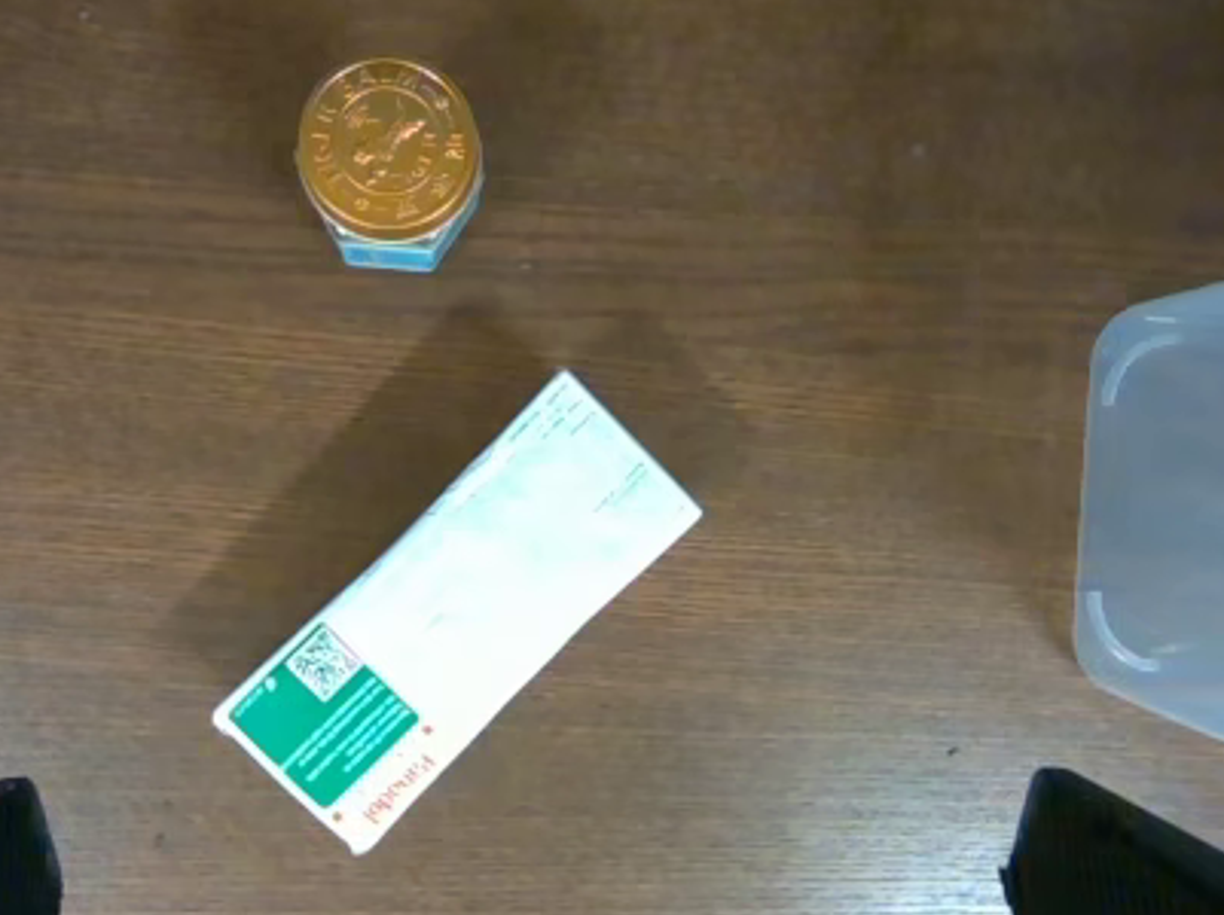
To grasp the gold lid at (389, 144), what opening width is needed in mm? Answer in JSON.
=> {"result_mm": 39}
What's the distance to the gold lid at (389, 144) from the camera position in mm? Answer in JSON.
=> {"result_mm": 217}
